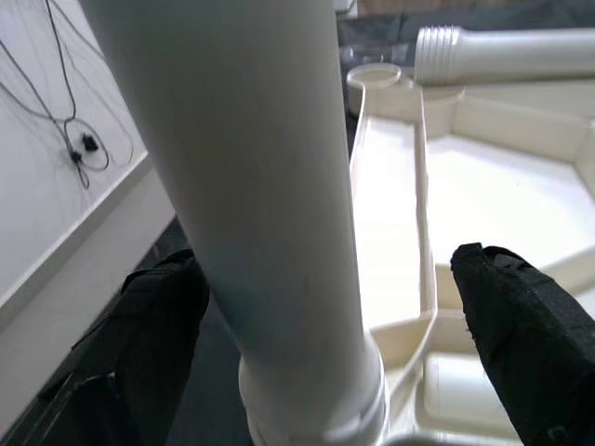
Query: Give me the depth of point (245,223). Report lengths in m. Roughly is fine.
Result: 0.07 m
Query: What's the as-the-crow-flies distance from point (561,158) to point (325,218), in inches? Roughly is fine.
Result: 10 in
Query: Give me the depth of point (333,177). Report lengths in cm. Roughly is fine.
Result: 7 cm
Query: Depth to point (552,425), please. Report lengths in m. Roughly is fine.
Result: 0.06 m
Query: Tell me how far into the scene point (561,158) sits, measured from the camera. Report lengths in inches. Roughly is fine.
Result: 10 in
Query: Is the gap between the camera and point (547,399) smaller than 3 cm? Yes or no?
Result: no
